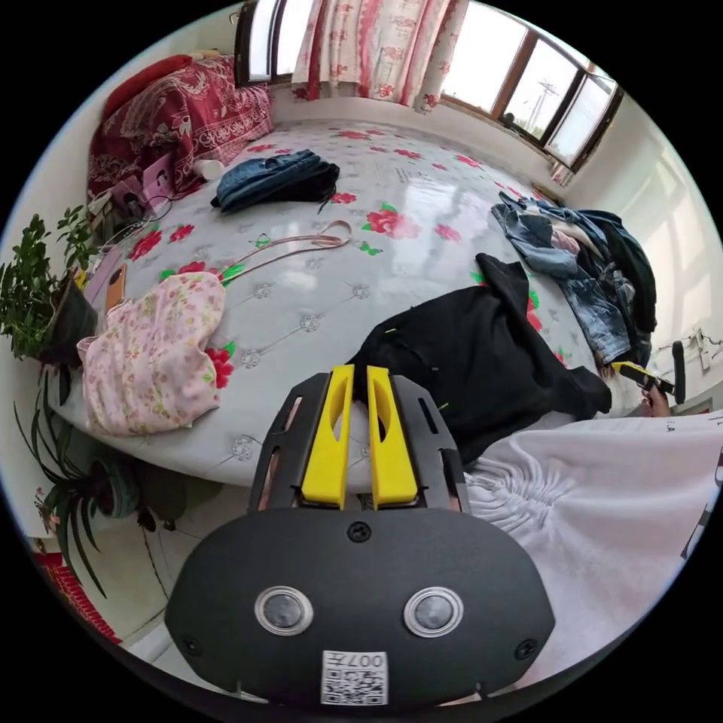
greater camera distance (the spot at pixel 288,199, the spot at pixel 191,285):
the spot at pixel 288,199
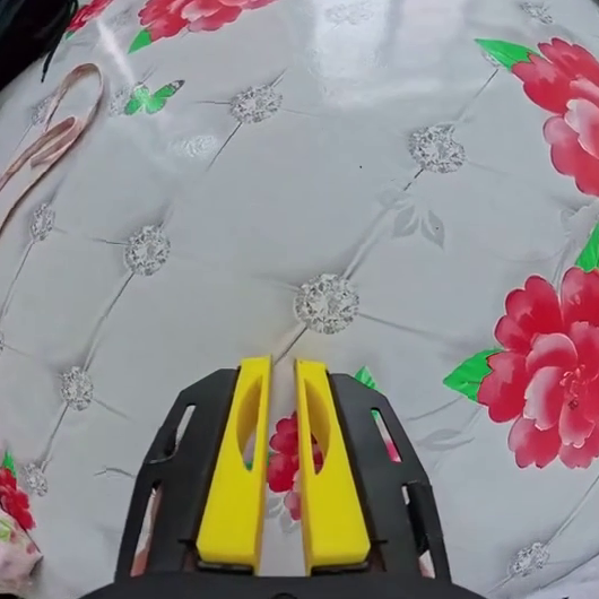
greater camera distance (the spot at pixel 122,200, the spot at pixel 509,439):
the spot at pixel 122,200
